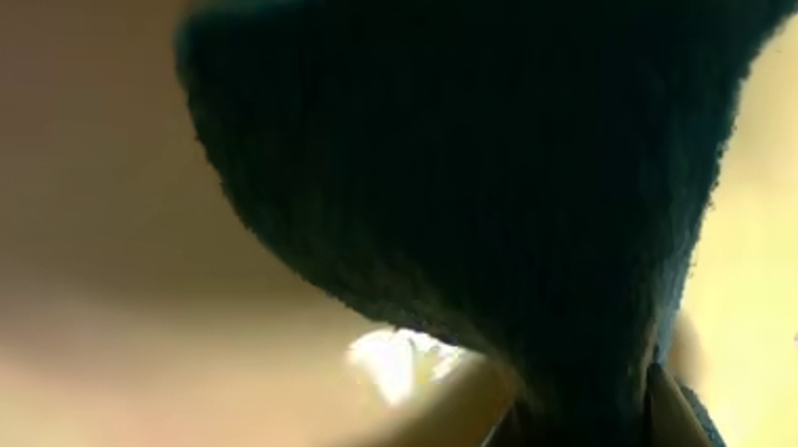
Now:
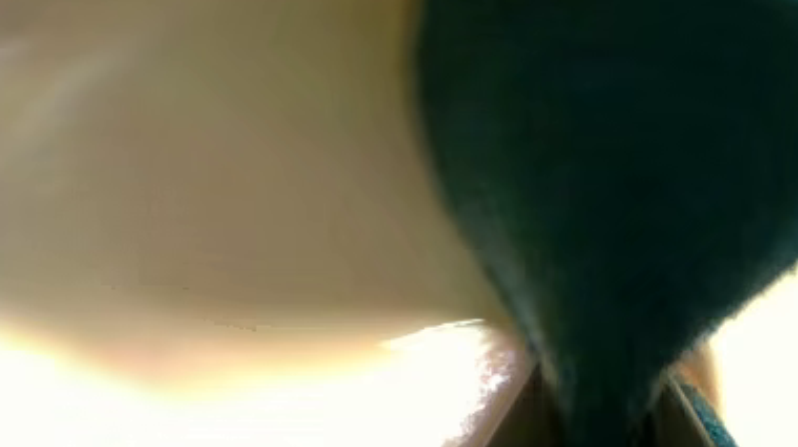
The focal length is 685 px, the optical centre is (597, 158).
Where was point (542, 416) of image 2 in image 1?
on the gripper
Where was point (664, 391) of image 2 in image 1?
on the gripper
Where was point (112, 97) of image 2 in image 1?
out of view
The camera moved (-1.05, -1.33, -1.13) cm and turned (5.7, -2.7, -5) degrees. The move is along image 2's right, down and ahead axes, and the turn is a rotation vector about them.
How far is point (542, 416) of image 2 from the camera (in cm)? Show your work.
Same point in image 1: it moves with the camera, so can't triangulate
Depth by eye ≈ 7.5 cm
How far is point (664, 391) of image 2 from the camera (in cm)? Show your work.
Same point in image 1: it moves with the camera, so can't triangulate
Depth by eye ≈ 8.2 cm
